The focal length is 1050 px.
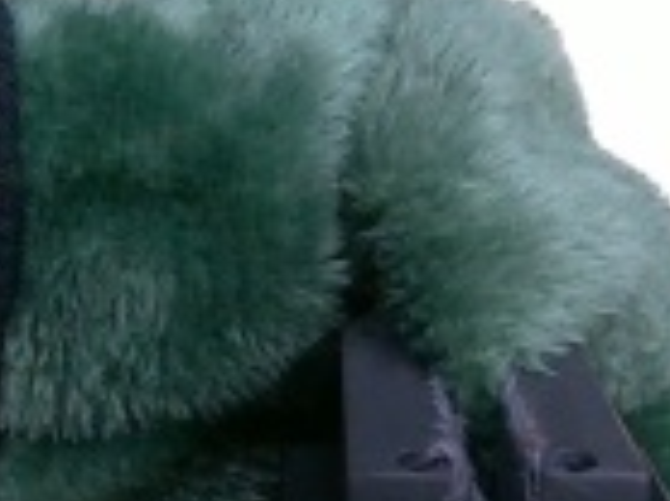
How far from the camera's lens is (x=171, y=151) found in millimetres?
104

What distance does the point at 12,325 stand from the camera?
0.101 meters

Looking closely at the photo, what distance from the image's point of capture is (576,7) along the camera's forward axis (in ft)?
1.313

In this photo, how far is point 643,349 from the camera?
0.334 ft

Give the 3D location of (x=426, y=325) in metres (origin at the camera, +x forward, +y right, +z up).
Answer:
(0.096, 0.008, -0.007)

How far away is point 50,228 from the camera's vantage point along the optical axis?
0.337 feet

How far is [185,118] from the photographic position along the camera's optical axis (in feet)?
0.344

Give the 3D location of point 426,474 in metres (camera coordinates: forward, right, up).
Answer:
(0.077, 0.007, -0.017)

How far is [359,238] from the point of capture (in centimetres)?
10.2

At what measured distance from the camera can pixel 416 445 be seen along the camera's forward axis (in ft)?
0.264

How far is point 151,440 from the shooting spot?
4.22 inches

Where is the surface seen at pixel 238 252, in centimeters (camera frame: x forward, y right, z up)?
(10.2, -0.9, 0.0)

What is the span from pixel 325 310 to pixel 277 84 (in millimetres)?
23
